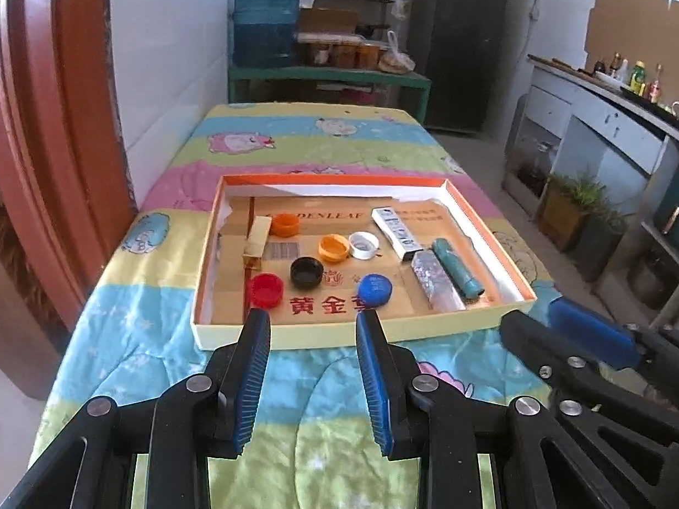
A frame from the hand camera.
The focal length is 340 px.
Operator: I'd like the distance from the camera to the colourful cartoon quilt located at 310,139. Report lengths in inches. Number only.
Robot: 23.7
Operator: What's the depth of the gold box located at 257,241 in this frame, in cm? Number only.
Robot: 32.0
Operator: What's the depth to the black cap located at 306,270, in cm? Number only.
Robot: 31.2
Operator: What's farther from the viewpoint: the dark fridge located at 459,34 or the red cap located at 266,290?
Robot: dark fridge
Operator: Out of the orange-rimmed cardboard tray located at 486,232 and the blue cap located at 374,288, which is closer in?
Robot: blue cap
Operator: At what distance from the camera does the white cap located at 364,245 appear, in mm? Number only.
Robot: 351
